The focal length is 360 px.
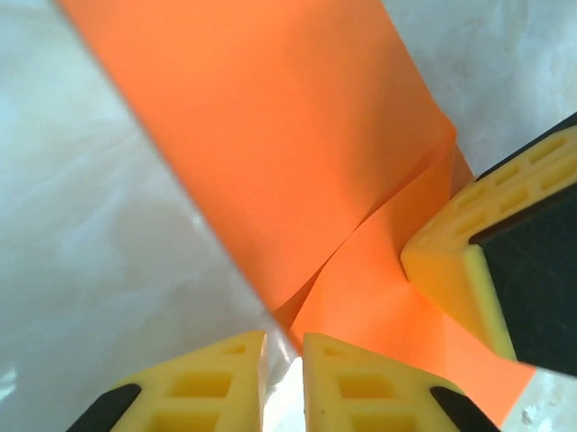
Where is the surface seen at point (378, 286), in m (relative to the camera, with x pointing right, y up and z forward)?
(0.030, -0.024, 0.121)

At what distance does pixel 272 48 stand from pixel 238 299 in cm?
7.7

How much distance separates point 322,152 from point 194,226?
4.7cm

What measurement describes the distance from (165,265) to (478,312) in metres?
0.082

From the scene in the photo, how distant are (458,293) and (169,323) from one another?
0.078m

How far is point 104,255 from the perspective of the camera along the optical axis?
9.1 centimetres

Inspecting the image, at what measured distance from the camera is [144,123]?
96 mm

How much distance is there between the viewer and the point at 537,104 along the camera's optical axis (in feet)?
0.521

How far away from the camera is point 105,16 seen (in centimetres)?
9.4

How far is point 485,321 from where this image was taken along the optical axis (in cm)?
8.9

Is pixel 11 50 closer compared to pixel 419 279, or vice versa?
pixel 11 50

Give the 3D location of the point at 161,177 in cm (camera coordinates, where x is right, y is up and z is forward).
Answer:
(-3.4, 1.0, 9.7)

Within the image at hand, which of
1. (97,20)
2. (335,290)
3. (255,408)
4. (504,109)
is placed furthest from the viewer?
(504,109)

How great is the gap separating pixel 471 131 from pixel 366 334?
0.090 m

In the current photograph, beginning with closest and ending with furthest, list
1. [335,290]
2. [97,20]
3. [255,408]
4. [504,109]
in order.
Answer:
[255,408]
[97,20]
[335,290]
[504,109]

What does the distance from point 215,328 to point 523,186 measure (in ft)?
0.295

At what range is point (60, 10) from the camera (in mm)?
90

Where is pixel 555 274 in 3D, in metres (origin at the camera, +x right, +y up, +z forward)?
(0.052, -0.011, 0.070)

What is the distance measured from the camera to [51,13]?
0.089m

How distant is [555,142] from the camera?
10.1 centimetres

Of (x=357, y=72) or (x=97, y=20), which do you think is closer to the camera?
(x=97, y=20)

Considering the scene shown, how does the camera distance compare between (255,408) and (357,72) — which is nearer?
(255,408)

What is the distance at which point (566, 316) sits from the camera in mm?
70
